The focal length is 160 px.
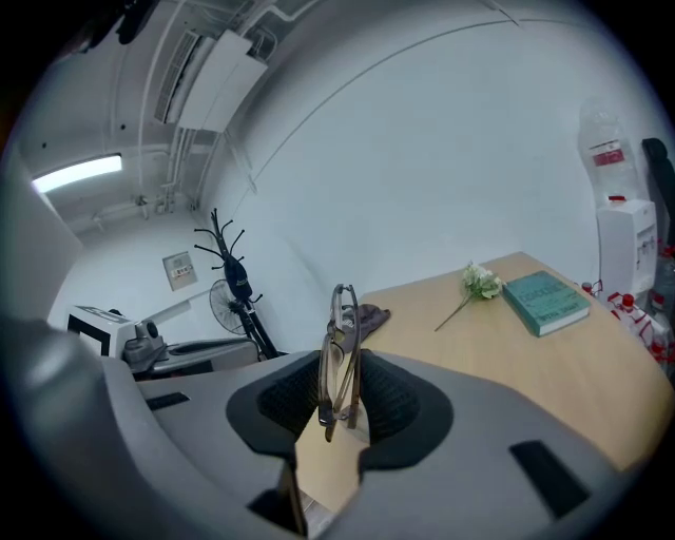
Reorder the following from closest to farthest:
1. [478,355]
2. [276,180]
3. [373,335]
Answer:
[478,355], [373,335], [276,180]

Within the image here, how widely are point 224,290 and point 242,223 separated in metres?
1.193

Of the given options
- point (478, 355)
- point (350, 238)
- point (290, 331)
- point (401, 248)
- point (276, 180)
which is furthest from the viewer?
point (290, 331)

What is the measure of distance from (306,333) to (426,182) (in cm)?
199.4

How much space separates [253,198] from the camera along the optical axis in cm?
178.5

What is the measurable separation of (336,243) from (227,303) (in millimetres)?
2219

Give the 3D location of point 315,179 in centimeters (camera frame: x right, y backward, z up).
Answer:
(-20.1, -125.4, 78.0)

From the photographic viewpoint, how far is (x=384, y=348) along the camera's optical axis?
0.511 metres

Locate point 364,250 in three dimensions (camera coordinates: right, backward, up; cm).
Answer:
(19.0, -120.5, 15.7)

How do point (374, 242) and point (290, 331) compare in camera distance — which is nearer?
point (374, 242)

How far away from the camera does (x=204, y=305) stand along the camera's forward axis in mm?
2553

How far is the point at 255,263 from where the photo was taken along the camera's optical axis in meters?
2.145

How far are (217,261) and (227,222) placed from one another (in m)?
1.070

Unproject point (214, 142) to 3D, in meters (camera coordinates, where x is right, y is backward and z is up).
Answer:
(-1.983, -1.745, 2.041)

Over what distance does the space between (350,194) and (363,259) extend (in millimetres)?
509

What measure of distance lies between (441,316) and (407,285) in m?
0.504

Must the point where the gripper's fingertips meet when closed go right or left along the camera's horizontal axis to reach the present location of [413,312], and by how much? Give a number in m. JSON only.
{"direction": "right", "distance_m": 0.335}

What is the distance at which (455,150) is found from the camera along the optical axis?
69.6cm

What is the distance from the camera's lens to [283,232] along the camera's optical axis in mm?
1649

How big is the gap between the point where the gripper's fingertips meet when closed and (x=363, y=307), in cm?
68.5

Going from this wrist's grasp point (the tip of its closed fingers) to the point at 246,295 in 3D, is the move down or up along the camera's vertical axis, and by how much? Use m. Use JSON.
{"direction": "down", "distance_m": 0.142}

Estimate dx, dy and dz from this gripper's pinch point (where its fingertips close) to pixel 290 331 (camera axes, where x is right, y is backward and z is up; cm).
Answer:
(-68.9, -204.8, -81.2)

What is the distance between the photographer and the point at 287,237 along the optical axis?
5.371 feet

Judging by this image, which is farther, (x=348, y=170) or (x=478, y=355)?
(x=348, y=170)

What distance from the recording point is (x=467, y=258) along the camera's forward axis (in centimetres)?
84.0

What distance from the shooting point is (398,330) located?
582mm

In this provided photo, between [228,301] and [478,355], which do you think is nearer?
[478,355]
